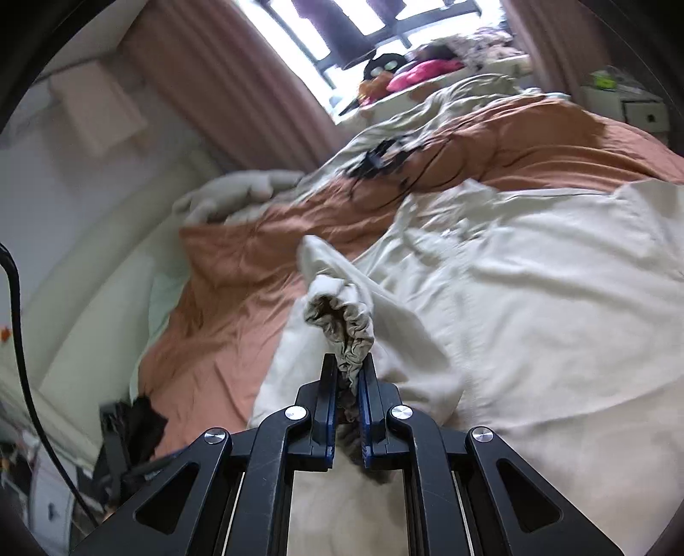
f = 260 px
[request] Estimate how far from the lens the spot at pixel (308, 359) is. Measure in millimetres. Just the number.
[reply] 390
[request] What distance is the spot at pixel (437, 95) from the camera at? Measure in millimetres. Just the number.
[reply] 820
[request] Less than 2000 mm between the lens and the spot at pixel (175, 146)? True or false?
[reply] True
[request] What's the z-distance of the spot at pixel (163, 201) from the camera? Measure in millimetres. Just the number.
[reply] 1162
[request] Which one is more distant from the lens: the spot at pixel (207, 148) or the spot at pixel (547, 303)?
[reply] spot at pixel (207, 148)
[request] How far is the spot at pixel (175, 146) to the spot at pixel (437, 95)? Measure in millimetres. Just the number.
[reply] 1579
